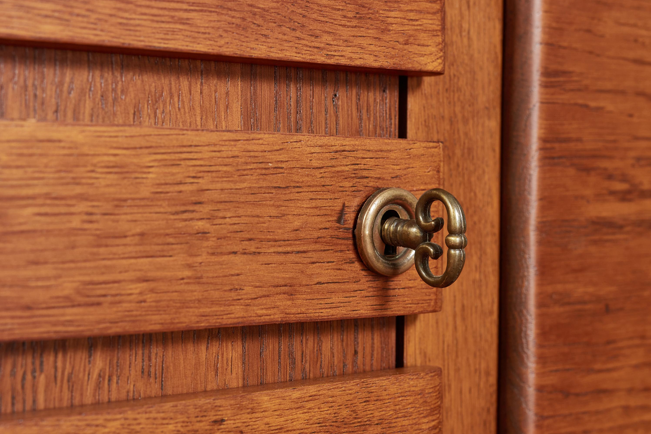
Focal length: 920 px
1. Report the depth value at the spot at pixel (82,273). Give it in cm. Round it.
28 cm
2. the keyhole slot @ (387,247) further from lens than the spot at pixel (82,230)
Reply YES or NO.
YES
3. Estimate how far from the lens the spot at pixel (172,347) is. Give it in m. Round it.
0.30 m
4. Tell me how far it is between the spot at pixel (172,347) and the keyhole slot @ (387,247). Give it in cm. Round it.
8 cm
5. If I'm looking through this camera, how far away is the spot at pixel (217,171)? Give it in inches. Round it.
11 in
